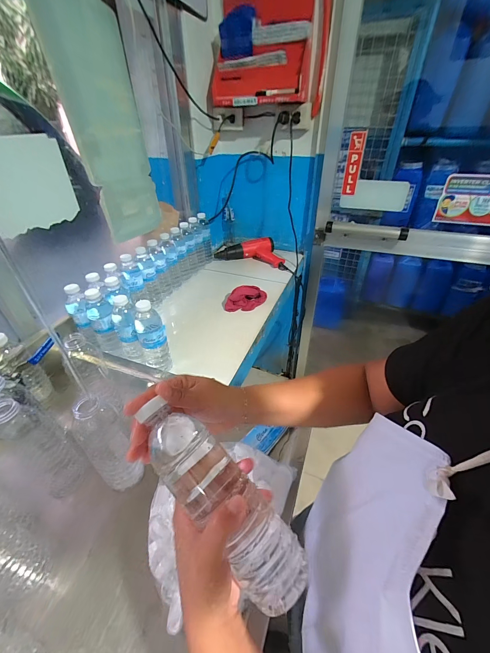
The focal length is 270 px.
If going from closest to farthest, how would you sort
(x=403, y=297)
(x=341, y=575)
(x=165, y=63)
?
1. (x=341, y=575)
2. (x=165, y=63)
3. (x=403, y=297)

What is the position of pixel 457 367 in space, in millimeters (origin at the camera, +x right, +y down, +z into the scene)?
(188, 36, 244)

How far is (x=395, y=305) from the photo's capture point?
2120 millimetres

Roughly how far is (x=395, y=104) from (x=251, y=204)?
1.088 meters

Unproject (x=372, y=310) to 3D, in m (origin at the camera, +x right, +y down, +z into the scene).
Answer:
(1.004, -0.129, 2.168)

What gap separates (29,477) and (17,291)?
385 mm

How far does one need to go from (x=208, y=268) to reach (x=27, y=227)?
0.638 meters

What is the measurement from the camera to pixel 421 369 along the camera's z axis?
29.2 centimetres

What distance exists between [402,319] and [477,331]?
218.9 cm

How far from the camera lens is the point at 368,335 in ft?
7.059

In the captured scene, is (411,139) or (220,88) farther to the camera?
(411,139)

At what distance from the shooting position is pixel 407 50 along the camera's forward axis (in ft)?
4.693

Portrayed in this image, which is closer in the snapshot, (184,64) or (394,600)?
(394,600)

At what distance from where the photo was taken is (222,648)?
0.207 meters

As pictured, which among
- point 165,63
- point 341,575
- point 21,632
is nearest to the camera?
point 341,575

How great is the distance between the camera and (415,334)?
2137 mm

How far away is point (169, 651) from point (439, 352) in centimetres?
45.1

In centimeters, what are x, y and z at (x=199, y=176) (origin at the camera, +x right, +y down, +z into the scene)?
(-18.0, -59.3, 108.7)

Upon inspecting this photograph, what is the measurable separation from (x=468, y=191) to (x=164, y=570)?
1.267 metres

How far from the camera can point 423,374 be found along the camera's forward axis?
0.285 metres

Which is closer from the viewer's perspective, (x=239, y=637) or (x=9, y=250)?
(x=239, y=637)

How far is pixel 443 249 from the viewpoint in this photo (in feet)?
3.349

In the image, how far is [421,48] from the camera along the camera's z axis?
1.295 metres
